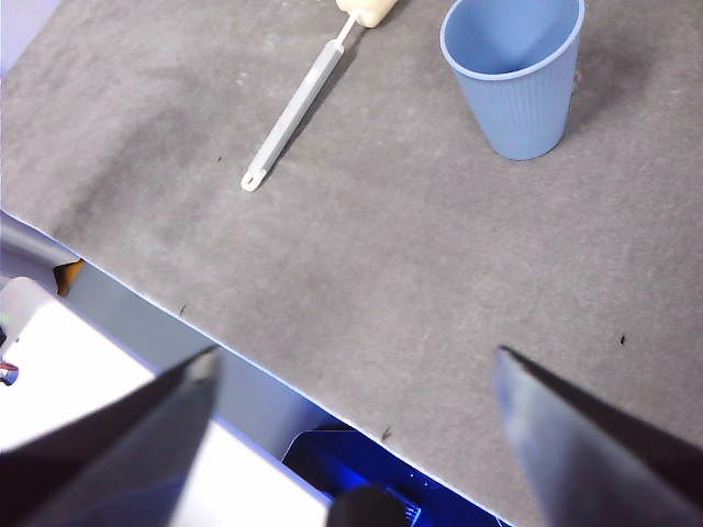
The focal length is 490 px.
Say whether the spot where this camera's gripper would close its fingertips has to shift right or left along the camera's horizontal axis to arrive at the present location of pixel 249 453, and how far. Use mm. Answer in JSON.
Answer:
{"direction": "left", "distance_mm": 82}

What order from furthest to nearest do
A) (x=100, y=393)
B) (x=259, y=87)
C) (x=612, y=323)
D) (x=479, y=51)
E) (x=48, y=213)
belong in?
1. (x=48, y=213)
2. (x=259, y=87)
3. (x=100, y=393)
4. (x=479, y=51)
5. (x=612, y=323)

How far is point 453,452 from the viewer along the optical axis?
1.042 feet

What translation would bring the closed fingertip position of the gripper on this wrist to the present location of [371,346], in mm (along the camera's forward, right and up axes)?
(231, 9, -37)

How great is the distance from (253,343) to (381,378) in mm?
116

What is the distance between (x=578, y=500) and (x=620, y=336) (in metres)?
0.241

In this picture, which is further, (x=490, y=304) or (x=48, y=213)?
(x=48, y=213)

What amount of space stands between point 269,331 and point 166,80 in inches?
14.19

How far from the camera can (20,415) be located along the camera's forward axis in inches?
18.94

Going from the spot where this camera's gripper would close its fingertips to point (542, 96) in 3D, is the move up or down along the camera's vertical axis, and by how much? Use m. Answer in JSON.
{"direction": "up", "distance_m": 0.126}

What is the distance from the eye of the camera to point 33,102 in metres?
0.688

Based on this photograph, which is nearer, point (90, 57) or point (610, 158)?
point (610, 158)

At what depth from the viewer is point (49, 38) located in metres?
0.742

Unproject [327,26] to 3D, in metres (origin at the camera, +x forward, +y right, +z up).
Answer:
(0.513, -0.033, 0.243)

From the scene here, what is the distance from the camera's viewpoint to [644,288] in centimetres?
31.1

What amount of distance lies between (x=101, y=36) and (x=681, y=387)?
0.772 meters

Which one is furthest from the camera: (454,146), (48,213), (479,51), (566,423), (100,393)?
(48,213)

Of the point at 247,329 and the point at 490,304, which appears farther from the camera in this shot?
the point at 247,329

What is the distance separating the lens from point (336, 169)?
439 millimetres

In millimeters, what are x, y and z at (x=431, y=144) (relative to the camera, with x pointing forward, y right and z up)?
(411, 59, 98)

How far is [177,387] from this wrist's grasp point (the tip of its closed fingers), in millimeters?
48

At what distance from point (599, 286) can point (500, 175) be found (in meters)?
0.109

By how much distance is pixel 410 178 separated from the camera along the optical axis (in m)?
0.406

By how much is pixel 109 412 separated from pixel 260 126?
0.439m

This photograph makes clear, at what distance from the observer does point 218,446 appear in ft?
1.246

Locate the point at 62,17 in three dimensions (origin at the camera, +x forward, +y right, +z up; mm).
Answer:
(752, -453, 373)

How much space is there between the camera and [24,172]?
628 millimetres
